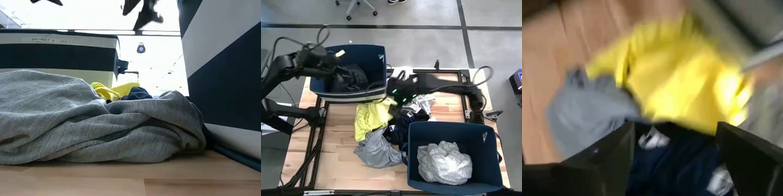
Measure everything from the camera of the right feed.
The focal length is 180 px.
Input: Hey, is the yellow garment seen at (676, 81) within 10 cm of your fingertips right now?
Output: no
